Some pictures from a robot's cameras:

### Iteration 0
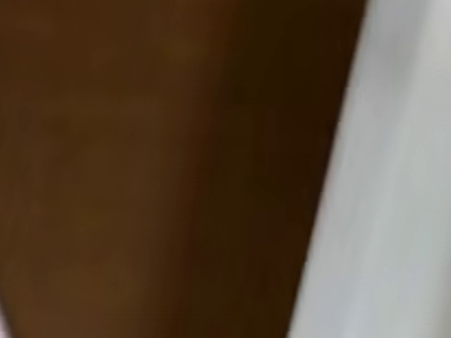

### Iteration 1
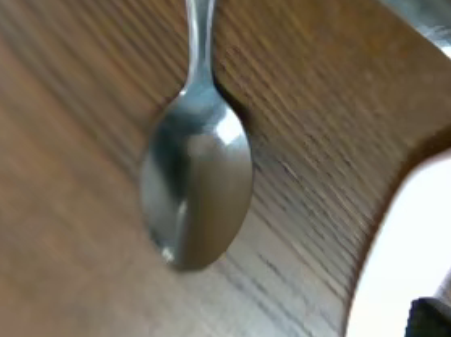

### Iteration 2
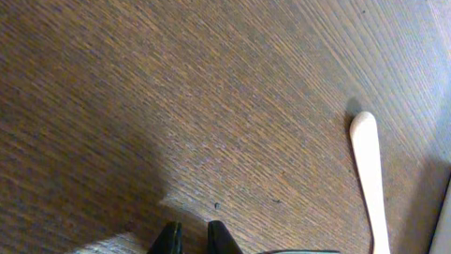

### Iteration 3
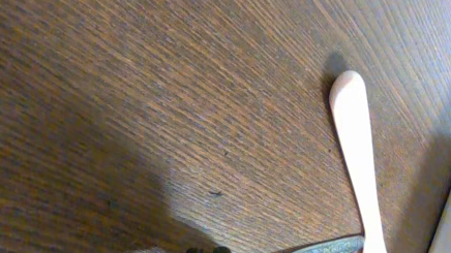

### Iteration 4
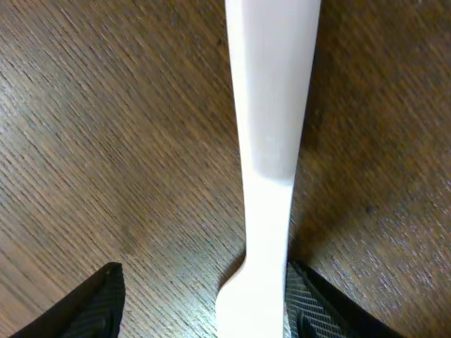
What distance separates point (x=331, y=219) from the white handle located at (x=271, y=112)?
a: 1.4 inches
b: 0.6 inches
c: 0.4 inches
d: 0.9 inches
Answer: a
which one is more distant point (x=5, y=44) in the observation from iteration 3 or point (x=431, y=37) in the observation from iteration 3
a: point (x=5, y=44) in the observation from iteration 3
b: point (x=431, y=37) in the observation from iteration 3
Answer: b
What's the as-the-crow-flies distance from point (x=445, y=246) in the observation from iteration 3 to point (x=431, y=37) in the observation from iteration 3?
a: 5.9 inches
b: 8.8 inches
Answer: a
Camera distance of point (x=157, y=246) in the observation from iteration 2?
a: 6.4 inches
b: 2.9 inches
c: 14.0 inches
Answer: b
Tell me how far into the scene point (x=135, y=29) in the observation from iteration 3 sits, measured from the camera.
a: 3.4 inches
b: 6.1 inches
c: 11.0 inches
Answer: a
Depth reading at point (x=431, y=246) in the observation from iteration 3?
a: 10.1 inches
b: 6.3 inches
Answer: a
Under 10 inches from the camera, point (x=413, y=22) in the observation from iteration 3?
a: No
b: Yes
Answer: b
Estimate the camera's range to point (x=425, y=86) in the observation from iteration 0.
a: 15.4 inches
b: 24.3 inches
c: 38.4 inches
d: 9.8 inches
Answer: d
